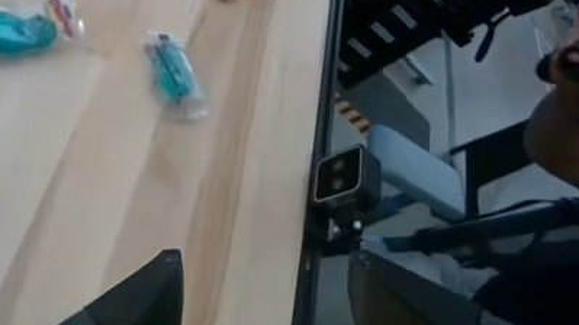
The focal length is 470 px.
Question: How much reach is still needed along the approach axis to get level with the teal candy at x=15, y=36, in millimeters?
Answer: ~177 mm

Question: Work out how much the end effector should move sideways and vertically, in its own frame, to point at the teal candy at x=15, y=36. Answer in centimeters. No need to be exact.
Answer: left by 13 cm and up by 5 cm

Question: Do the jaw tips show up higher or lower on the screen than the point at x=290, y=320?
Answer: higher

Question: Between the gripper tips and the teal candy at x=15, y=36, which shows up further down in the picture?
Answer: the gripper tips

